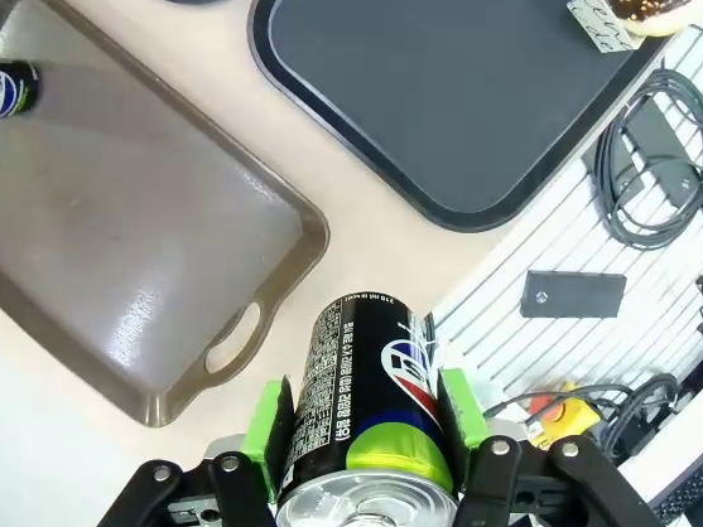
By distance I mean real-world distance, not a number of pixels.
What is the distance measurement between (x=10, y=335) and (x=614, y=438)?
0.839m

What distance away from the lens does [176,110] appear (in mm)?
329

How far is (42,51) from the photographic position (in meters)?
0.300

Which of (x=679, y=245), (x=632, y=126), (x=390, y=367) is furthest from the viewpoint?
(x=679, y=245)

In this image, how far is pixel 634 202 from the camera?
52.0 cm

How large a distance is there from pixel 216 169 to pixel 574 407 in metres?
0.584

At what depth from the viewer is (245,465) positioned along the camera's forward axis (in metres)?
0.092

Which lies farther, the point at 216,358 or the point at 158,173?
the point at 216,358

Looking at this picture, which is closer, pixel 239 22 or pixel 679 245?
pixel 239 22

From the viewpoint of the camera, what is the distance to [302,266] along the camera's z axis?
0.369 meters

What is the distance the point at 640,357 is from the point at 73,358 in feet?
2.519

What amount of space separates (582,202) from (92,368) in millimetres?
595

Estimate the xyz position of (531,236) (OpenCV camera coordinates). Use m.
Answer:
(0.228, -0.034, 0.548)

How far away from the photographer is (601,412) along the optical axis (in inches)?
24.14

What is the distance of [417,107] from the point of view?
0.337 meters

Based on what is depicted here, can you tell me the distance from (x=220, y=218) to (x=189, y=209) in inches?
1.06

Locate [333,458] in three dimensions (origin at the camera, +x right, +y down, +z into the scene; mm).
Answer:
(-4, 44, 97)

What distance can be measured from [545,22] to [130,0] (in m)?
0.335

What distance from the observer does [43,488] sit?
49.8cm

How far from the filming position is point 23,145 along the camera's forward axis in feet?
1.080

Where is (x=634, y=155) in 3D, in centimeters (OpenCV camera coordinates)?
(36.1, -13.7, 49.6)

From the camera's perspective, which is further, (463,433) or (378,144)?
(378,144)

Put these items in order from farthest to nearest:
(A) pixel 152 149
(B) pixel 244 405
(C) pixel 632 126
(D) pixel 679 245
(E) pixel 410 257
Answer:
1. (D) pixel 679 245
2. (C) pixel 632 126
3. (B) pixel 244 405
4. (E) pixel 410 257
5. (A) pixel 152 149
